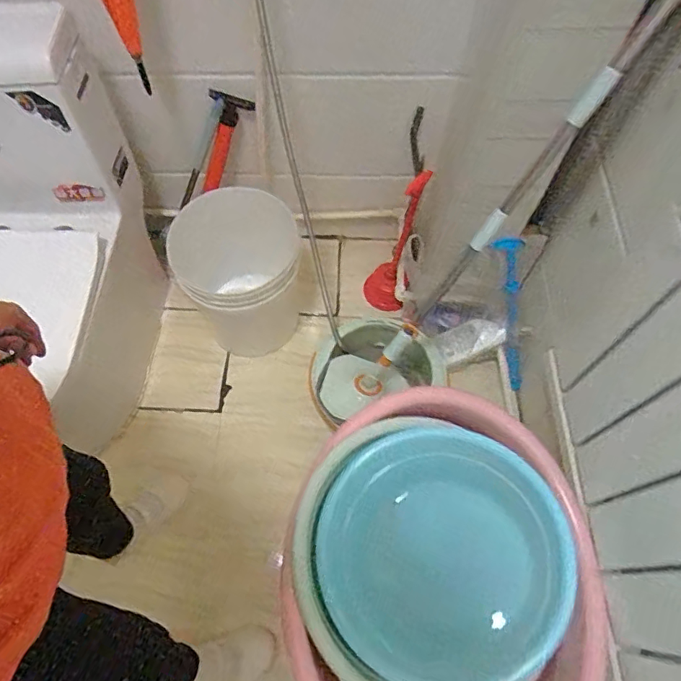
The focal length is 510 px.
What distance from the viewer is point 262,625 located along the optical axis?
3.850 feet

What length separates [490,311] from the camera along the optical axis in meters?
1.399

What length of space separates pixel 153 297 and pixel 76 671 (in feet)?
3.417

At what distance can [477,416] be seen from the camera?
37.27 inches

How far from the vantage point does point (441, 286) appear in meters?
1.376

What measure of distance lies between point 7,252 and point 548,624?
1.243 metres

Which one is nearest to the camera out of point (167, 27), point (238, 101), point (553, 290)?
point (167, 27)

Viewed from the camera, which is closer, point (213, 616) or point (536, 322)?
point (213, 616)

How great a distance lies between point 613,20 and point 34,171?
109.1cm

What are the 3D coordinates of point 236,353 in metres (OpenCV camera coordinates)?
(-0.303, 0.036, 1.458)

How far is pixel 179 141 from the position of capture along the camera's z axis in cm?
127.1

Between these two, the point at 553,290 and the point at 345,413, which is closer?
the point at 345,413

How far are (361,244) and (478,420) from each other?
0.786 meters

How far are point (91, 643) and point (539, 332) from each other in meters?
1.149

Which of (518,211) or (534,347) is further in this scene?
(534,347)

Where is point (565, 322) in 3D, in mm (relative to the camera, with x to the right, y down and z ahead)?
(545, -45, 1287)

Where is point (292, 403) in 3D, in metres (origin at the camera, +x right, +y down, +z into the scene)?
(-0.135, 0.173, 1.407)

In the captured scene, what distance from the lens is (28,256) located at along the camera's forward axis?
43.50 inches

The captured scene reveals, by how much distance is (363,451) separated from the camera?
93.5 cm

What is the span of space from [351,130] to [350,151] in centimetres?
5.9

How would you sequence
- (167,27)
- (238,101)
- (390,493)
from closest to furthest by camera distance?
(390,493)
(167,27)
(238,101)

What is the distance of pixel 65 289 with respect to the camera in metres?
1.145

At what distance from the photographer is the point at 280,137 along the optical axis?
47.52 inches
